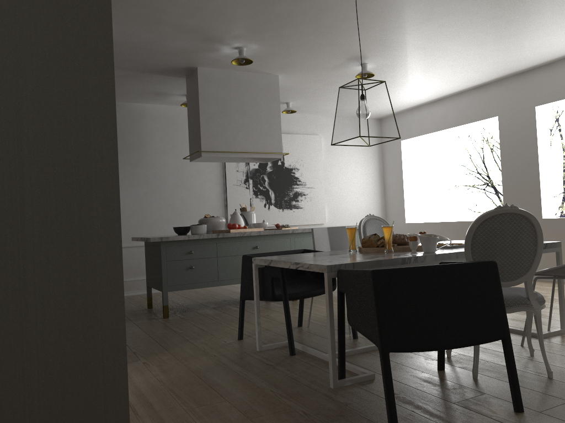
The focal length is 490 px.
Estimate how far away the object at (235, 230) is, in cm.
475.2
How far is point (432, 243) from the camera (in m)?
2.728
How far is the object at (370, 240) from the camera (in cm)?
307.7
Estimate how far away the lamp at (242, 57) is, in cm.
439.5
